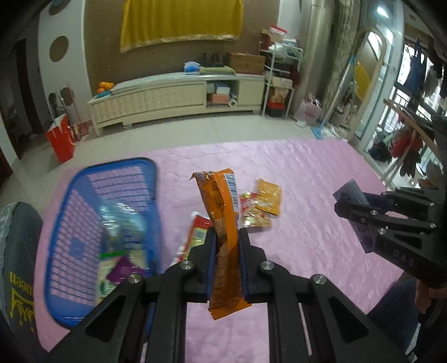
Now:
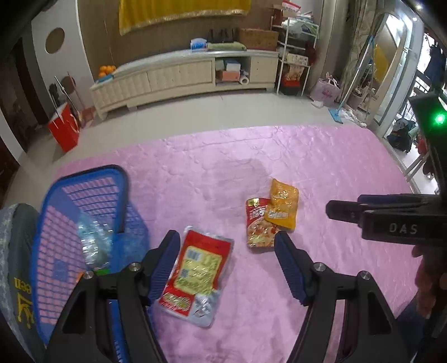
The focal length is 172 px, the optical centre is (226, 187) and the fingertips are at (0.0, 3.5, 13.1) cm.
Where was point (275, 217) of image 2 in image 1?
[264, 206]
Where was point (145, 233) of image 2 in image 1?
[158, 218]
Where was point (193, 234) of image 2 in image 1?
[199, 218]
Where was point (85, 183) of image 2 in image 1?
[112, 171]
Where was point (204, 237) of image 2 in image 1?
[208, 220]
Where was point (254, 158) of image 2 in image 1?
[244, 165]
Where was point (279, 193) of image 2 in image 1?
[265, 190]
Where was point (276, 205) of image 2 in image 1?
[264, 198]
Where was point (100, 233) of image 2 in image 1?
[126, 214]
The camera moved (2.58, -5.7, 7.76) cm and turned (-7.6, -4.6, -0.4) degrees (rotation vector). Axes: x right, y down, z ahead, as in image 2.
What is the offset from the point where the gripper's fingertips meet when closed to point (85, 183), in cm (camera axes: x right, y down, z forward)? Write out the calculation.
Match in image 1: (112, 171)
Lens distortion: too large to triangulate
Estimated depth ≈ 19.8 cm
Right of the camera ≈ -21.7 cm
Down from the camera ≈ -0.6 cm
From the fingertips = (right, down, depth) - fingertips = (-21.7, -0.6, 19.8) - (0.0, 3.5, 13.1) = (-21.7, -4.1, 6.7) cm
Between the fingers? no
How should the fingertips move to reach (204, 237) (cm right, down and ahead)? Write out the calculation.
Match in image 1: (208, 220)
Lens distortion: small
Corrected for the turn = (208, 220) rotated by (7.6, 4.6, 0.4) degrees = (222, 197)
Shift in y = 197 - 237 = -40 px
Pixels from centre = 197 - 187 = 10 px
Depth = (focal length · move down - pixels from centre · move ahead) / shift = (172 · (-5.7) - 10 · 7.76) / (-40) = (-980.4 - 77.6) / (-40) = -1058 / (-40) = 26.4 cm
Right of the camera ≈ -3.5 cm
Down from the camera ≈ 8.1 cm
From the fingertips = (right, down, depth) - fingertips = (-3.5, 8.1, 26.4) - (0.0, 3.5, 13.1) = (-3.5, 4.6, 13.3) cm
Between the fingers? no
